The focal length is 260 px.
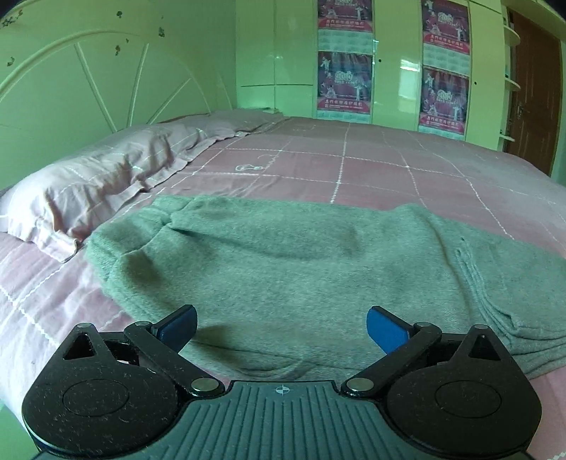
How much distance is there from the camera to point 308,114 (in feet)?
5.644

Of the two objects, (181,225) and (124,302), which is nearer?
(124,302)

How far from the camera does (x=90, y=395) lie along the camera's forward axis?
4.6cm

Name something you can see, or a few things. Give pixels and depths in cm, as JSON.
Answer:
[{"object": "grey pants", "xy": [283, 269], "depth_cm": 21.7}, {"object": "pillow", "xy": [106, 184], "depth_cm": 37.1}, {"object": "pink bedspread", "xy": [389, 166], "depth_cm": 52.4}]

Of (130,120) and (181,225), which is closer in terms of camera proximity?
(181,225)

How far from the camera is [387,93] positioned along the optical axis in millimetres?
1510

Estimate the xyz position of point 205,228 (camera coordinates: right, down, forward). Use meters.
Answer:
(-0.068, -0.017, 0.230)

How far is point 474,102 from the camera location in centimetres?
133.8

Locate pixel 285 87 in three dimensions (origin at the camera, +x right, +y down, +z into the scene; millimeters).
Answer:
(21, -1120, 1644)

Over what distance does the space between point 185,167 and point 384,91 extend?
158.8 cm

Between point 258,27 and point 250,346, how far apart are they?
2054 millimetres

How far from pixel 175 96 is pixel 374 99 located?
1290mm

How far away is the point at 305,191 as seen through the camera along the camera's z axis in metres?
0.409

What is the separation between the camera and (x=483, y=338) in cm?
7.2

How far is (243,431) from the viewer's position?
1.80 inches

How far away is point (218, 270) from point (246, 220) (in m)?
0.069

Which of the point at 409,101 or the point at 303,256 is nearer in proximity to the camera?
the point at 303,256

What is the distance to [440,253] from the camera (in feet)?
0.801
